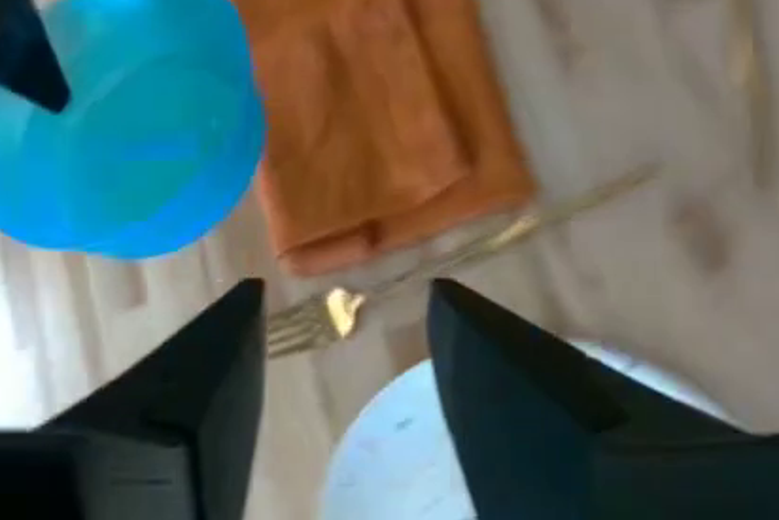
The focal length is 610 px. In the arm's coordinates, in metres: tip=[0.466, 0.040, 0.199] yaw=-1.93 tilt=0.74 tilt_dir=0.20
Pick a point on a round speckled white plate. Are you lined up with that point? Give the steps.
Round speckled white plate: at (398, 498)
Spot straight below the gripper: (514, 343)
Gap right in the image: about -0.056 m
Gap up in the image: about -0.068 m
Image right, in the arm's axes = (cos(yaw), sin(yaw)) = (cos(-1.93), sin(-1.93)) = (-0.352, -0.936)
Image up, in the arm's axes = (-sin(yaw), cos(yaw)) = (0.936, -0.352)
Move = gap right * image right + gap up * image up = -0.056 * (-0.352, -0.936) + (-0.068) * (0.936, -0.352) = (-0.044, 0.076) m
Goal = tip + move = (0.466, 0.040) + (-0.044, 0.076) = (0.422, 0.116) m
Distance to move = sqrt((-0.044)^2 + 0.076^2) = 0.088 m
Lined up (within 0.02 m)? 0.088 >= 0.02, so no
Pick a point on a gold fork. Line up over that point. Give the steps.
Gold fork: at (318, 322)
Spot straight below the gripper: (514, 343)
Gap right in the image: about -0.096 m
Gap up in the image: about 0.012 m
Image right, in the arm's axes = (cos(yaw), sin(yaw)) = (cos(-1.93), sin(-1.93)) = (-0.352, -0.936)
Image up, in the arm's axes = (-sin(yaw), cos(yaw)) = (0.936, -0.352)
Move = gap right * image right + gap up * image up = -0.096 * (-0.352, -0.936) + 0.012 * (0.936, -0.352) = (0.045, 0.086) m
Goal = tip + move = (0.466, 0.040) + (0.045, 0.086) = (0.511, 0.126) m
Distance to move = sqrt(0.045^2 + 0.086^2) = 0.097 m
Lined up before the move (within 0.02 m)? 0.097 >= 0.02, so no
